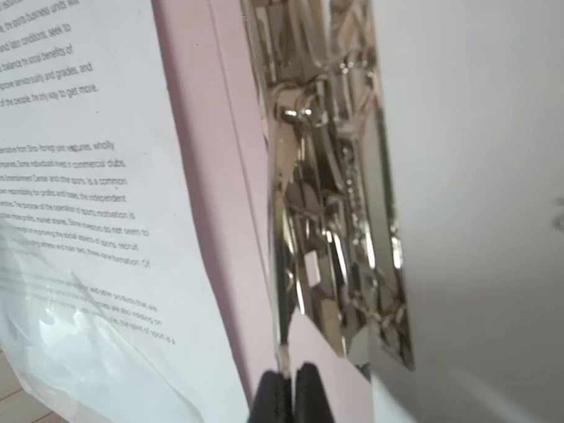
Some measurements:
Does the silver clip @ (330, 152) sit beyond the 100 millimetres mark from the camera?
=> No
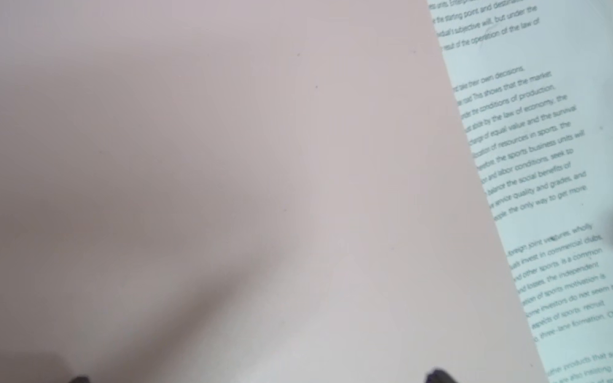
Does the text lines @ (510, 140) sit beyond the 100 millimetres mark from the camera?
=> Yes
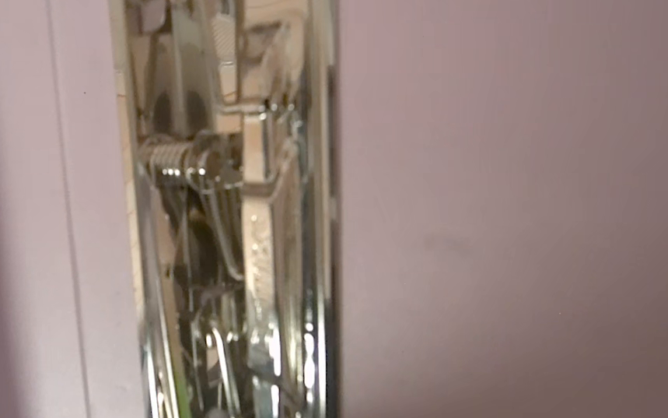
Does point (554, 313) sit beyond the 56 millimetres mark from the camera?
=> Yes
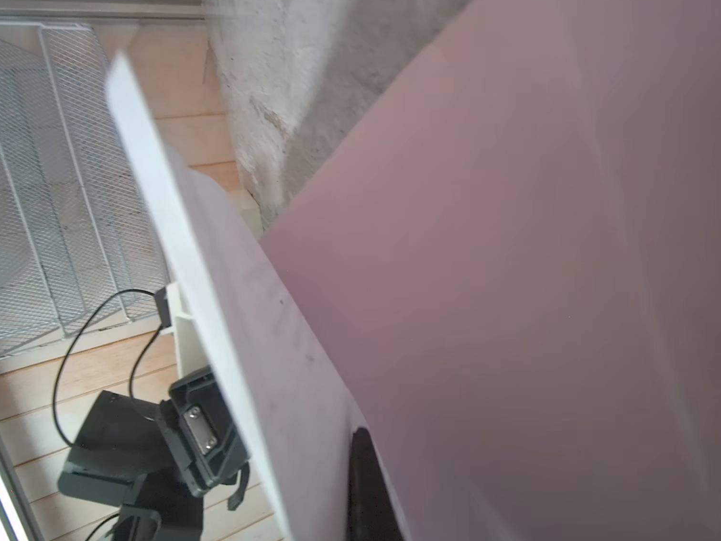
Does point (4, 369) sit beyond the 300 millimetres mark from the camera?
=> Yes
